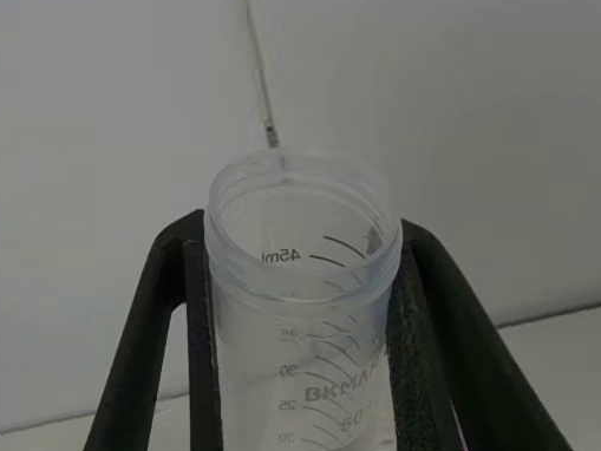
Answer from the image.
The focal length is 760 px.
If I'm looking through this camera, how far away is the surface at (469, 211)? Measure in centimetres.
43.2
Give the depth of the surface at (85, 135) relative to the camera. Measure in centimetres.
34.8
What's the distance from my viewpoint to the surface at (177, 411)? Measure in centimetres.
49.4
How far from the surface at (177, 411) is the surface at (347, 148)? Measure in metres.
0.221
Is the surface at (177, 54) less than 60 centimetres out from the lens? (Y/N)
Y
